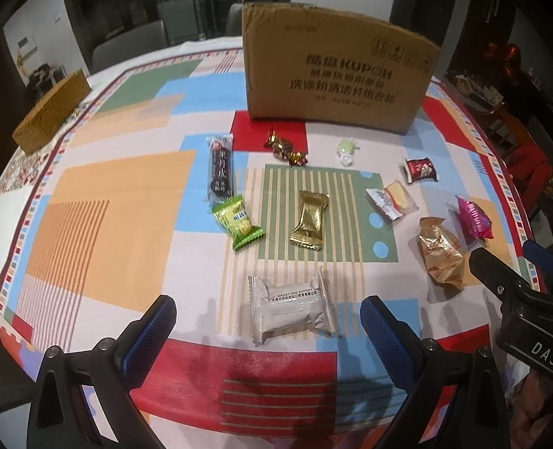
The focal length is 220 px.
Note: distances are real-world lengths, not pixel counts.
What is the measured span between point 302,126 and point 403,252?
198mm

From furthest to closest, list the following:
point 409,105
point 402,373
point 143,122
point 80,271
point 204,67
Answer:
1. point 204,67
2. point 143,122
3. point 409,105
4. point 80,271
5. point 402,373

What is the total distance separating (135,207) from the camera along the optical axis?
21.3cm

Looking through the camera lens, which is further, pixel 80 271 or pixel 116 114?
pixel 116 114

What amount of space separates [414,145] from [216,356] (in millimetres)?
357

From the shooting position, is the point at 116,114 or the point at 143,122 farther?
the point at 116,114

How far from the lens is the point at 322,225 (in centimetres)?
19.9

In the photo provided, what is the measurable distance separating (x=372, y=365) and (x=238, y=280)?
0.14m

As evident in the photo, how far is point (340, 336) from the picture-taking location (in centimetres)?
16.0

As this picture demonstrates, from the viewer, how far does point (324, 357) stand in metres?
0.15

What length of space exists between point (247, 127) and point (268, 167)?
7.8cm

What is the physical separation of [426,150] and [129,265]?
0.41m

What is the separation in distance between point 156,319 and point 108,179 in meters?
0.25

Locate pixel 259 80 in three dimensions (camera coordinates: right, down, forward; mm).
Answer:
(-19, -166, 220)

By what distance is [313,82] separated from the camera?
0.724ft

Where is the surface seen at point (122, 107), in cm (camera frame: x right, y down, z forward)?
(-30.4, -24.1, 32.5)

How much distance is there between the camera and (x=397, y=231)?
206 millimetres

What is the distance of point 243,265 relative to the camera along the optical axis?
0.19m

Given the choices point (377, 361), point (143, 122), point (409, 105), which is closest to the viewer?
point (377, 361)

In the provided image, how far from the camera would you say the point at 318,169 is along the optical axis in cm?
23.9

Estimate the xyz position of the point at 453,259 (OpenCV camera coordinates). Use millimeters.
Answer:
(162, 30, 155)

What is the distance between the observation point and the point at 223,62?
0.40 meters

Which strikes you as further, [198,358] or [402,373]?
[198,358]
